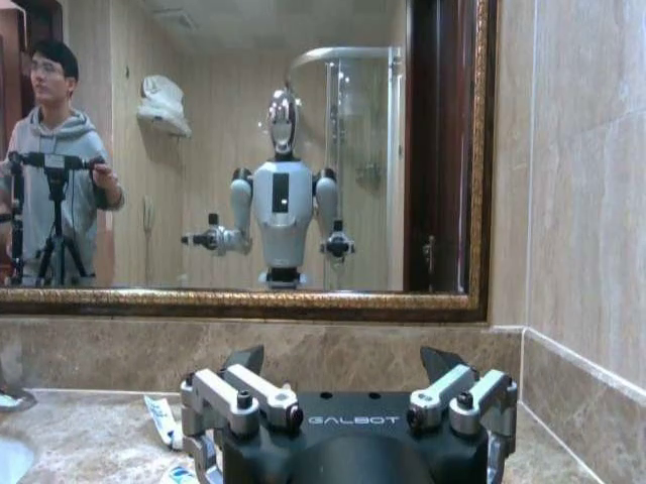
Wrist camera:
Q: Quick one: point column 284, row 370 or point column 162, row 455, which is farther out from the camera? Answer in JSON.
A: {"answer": "point column 284, row 370"}
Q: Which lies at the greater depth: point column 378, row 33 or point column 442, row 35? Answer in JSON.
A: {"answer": "point column 378, row 33"}
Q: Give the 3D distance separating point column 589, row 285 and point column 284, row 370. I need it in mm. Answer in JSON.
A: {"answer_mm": 572}
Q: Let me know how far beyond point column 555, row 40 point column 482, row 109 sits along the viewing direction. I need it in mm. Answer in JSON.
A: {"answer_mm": 106}
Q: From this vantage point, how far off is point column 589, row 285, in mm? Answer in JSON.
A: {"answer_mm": 516}
